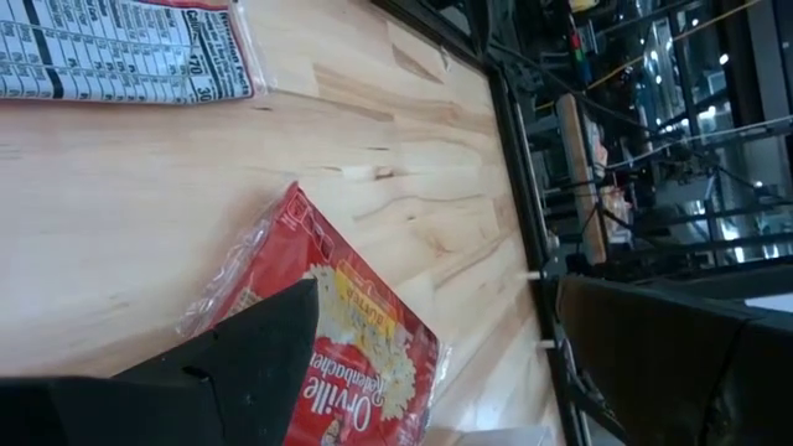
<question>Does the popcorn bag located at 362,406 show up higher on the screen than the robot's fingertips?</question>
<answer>No.</answer>
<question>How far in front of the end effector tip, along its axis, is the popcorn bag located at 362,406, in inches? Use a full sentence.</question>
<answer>Looking down the gripper's axis, the fingertips are behind the popcorn bag located at 362,406 by 3.2 inches.</answer>
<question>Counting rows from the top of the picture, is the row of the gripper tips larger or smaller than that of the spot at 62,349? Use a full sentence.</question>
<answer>The row number is smaller for the gripper tips.</answer>
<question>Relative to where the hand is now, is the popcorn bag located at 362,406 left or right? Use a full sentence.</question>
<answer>To bring the tool in line with the popcorn bag located at 362,406, nudge it left.</answer>
